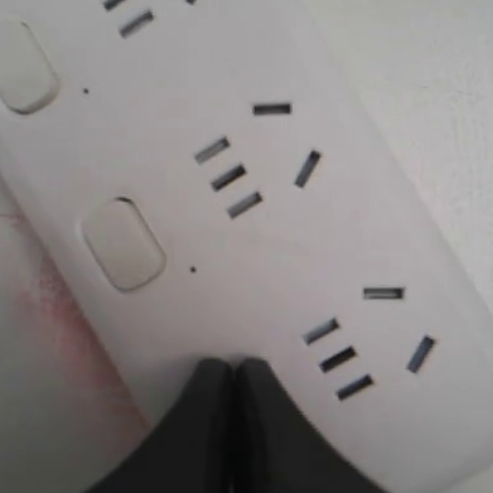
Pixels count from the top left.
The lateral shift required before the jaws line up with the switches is 2.2 centimeters to the left.
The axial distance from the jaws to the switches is 1.6 centimeters.
